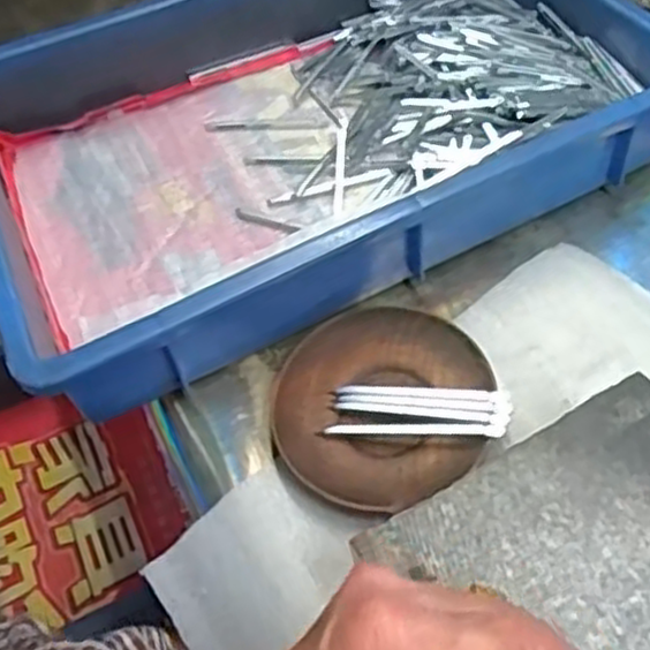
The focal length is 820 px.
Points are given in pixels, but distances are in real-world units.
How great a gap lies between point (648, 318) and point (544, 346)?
6.2cm

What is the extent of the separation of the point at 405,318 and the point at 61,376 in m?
0.18

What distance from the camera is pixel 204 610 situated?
409mm

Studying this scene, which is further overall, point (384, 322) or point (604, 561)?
point (384, 322)

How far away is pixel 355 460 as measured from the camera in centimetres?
42.8

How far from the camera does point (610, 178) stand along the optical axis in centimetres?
50.5

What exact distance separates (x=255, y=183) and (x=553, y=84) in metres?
0.21

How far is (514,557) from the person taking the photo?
1.103ft

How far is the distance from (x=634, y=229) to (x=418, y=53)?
0.20 m

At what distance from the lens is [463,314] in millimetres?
477

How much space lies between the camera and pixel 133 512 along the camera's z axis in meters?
0.74

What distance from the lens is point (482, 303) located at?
0.48m

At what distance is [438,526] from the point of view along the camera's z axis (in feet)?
1.14

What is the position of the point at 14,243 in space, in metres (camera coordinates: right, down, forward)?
(-0.188, -0.050, 0.499)

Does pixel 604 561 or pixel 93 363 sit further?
pixel 93 363

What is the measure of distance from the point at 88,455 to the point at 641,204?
0.53m

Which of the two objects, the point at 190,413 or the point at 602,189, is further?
the point at 602,189

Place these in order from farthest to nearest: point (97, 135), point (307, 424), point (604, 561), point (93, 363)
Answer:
point (97, 135) → point (307, 424) → point (93, 363) → point (604, 561)

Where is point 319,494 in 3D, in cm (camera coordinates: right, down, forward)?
(-0.2, 8.4, 42.3)

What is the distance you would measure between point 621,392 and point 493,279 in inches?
5.28

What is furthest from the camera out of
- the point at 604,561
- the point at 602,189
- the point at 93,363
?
the point at 602,189

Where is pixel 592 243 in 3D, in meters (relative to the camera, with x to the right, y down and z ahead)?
(0.164, -0.050, 0.495)

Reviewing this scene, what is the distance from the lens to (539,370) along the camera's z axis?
1.472 feet
